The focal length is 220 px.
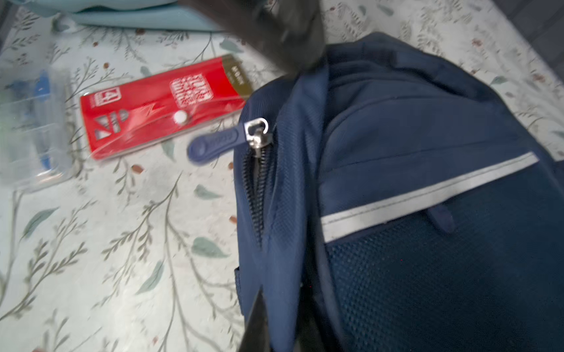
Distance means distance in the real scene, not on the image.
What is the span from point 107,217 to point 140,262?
0.048m

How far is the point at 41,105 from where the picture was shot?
0.658ft

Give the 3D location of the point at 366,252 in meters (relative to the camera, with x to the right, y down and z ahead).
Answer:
(0.034, 0.029, 0.091)

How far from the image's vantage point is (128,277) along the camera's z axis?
0.172 m

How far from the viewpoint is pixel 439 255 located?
0.103 m

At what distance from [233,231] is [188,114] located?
12.3 cm

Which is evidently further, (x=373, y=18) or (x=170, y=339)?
(x=373, y=18)

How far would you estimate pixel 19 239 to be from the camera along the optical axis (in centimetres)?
17.4

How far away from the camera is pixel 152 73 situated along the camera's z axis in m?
0.249

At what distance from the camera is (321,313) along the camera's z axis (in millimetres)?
76

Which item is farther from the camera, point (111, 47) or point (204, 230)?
point (111, 47)

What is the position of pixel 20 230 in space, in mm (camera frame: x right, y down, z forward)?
(-206, 40, 177)

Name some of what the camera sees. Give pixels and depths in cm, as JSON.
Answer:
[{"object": "zip", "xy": [258, 132], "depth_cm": 9.8}]

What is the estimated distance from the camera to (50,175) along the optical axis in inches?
7.37

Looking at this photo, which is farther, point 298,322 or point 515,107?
point 515,107

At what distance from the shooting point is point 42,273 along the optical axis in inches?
6.59

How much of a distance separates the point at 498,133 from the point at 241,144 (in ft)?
0.590

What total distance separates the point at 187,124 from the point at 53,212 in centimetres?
12.7
